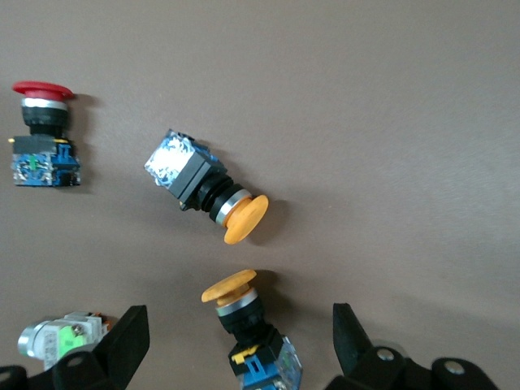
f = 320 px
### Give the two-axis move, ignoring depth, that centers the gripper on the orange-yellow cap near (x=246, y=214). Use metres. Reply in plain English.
Move 0.002 m to the right and 0.046 m up to align with the orange-yellow cap near (x=246, y=214).

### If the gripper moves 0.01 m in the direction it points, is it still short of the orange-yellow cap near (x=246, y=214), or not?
Yes

